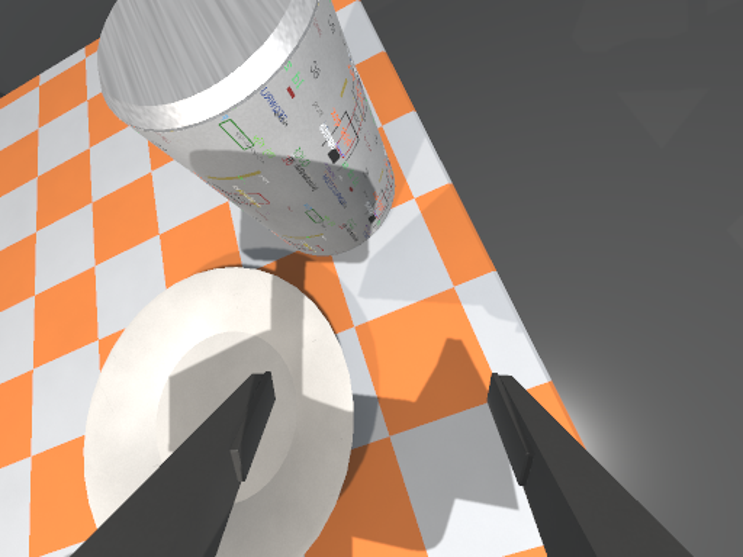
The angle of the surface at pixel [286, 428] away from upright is 89°.
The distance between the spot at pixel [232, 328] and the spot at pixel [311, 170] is 10.8 cm.
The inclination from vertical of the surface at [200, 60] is 90°.
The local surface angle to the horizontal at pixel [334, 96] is 90°.
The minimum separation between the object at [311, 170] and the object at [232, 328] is 1.8 cm.
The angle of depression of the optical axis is 68°.
